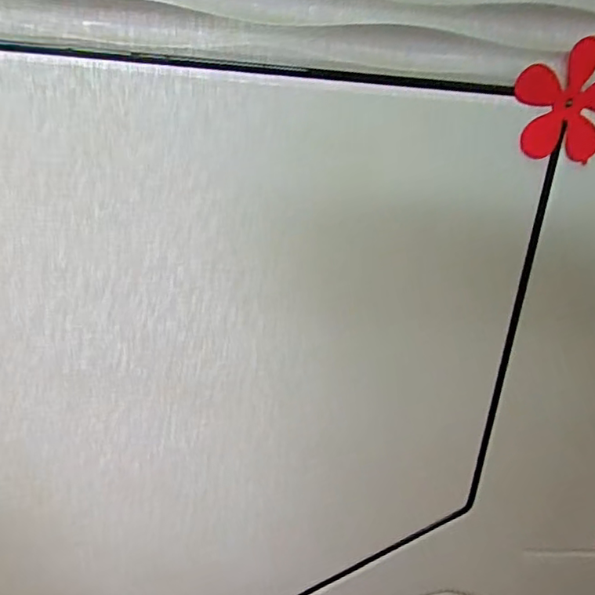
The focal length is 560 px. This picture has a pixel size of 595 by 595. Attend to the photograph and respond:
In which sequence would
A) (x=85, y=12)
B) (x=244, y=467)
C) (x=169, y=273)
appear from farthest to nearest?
(x=244, y=467), (x=169, y=273), (x=85, y=12)

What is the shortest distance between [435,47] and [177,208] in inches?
5.23

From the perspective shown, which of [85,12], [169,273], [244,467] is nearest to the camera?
[85,12]

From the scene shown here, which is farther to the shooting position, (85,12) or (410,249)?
(410,249)

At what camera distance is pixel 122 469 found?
1.009 ft

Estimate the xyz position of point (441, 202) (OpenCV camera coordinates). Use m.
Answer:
(0.069, -0.045, 0.265)

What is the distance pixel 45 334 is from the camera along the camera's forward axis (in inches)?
10.90

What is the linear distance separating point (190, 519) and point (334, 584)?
10.7 centimetres

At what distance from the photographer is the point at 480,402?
11.96 inches

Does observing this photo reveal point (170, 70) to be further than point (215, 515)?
No

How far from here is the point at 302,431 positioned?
0.304 metres

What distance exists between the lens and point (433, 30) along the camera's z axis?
23.8 centimetres

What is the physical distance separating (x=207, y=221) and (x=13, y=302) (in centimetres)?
10.0

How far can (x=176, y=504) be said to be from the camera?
0.316 m

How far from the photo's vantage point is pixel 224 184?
255 mm

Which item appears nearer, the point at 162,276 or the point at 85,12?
the point at 85,12

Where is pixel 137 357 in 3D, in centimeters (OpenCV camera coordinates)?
(-8.1, 3.0, 28.4)

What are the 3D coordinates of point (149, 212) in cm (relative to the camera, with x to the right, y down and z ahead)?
(-6.7, -3.9, 25.8)

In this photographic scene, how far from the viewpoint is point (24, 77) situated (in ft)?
0.776

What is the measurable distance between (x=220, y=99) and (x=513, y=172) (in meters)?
0.136

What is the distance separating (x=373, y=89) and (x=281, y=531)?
0.813ft

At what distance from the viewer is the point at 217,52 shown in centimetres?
23.5

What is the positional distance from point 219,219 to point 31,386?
0.428ft
